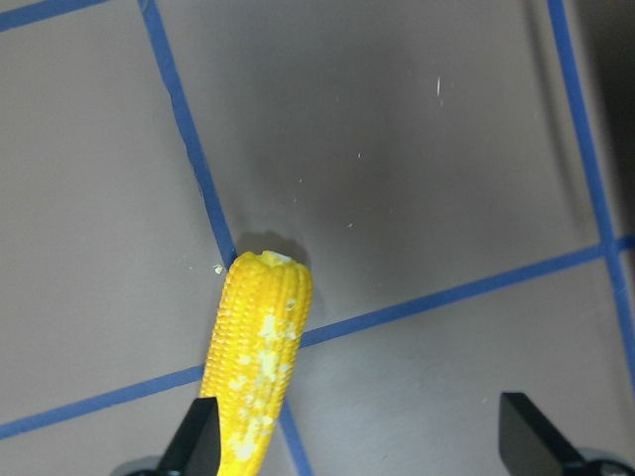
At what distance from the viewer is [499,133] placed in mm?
292

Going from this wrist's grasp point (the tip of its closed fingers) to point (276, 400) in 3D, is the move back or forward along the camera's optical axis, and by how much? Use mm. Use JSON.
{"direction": "forward", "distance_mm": 111}

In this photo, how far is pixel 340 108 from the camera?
286mm

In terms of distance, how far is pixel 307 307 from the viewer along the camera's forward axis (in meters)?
0.27

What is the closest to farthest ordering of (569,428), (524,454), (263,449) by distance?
(524,454) → (263,449) → (569,428)

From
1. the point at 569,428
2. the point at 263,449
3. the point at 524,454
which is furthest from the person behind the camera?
the point at 569,428

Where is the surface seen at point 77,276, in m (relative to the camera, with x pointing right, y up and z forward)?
(-0.154, -0.023, 0.292)

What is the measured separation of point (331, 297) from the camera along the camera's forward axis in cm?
30.3

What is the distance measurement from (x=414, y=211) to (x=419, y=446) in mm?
164

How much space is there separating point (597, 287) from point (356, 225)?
169 mm

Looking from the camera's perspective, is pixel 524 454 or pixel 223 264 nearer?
pixel 524 454

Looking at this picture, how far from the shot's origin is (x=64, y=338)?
0.974ft

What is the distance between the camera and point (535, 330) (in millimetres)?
312

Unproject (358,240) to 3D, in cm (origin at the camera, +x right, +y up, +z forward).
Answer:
(2.5, 0.0, 29.8)

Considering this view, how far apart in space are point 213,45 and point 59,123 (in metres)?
0.10

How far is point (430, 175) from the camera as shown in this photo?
0.29 meters

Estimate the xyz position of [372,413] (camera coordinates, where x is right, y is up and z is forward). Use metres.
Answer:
(0.036, -0.119, 0.315)

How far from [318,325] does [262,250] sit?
63mm

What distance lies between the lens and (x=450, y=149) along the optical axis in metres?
0.29

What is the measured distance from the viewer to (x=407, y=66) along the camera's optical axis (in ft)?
0.93

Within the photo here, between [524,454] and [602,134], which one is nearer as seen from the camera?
[524,454]

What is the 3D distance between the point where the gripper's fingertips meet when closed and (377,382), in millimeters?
159

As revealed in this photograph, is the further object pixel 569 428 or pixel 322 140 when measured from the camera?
pixel 569 428

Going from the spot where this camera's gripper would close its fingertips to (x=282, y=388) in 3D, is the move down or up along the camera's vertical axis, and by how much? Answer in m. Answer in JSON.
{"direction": "down", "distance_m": 0.030}

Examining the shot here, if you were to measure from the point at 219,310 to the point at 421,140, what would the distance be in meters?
0.16

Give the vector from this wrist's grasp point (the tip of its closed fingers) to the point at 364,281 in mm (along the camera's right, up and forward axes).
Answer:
(17, 30, 142)

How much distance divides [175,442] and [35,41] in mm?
264
